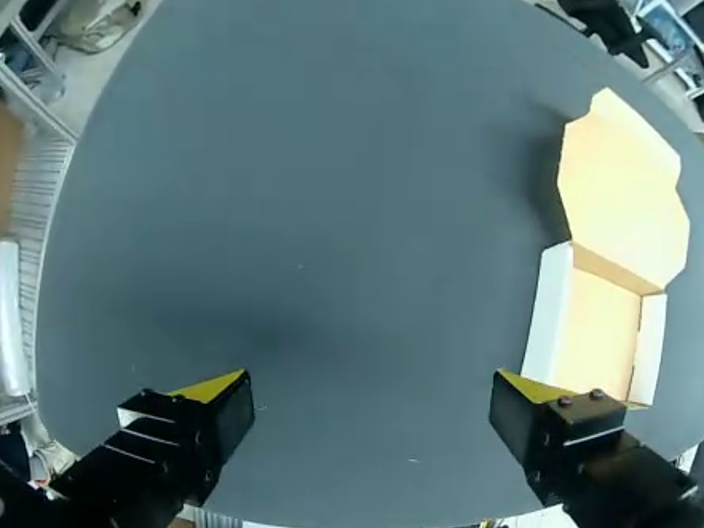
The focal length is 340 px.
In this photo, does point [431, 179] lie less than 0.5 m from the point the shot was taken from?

yes

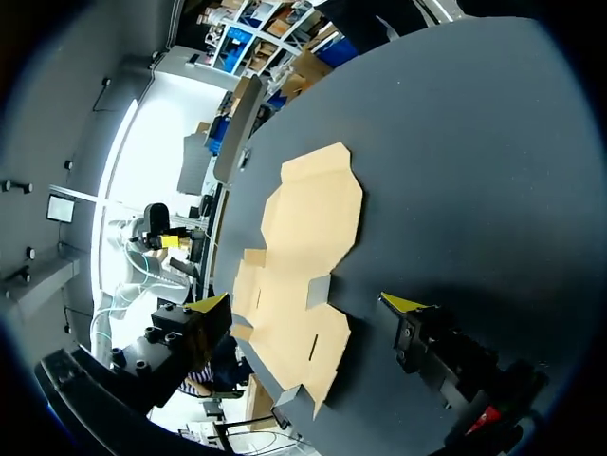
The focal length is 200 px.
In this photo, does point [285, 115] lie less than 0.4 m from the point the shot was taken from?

no

